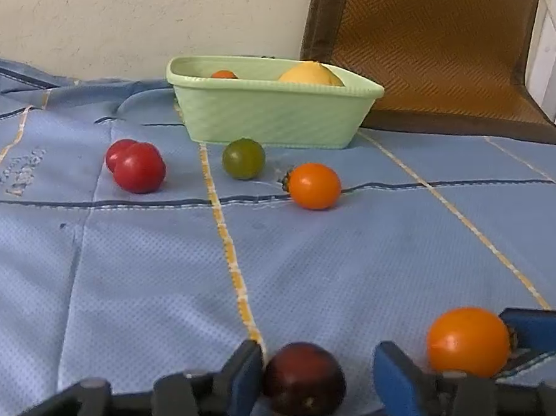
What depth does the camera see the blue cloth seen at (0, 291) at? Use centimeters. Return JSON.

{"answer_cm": 16.5}

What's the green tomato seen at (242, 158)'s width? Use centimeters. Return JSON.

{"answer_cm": 2.7}

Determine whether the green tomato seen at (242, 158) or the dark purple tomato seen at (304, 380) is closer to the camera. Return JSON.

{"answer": "dark purple tomato"}

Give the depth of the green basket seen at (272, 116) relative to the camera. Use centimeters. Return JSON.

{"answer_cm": 33.1}

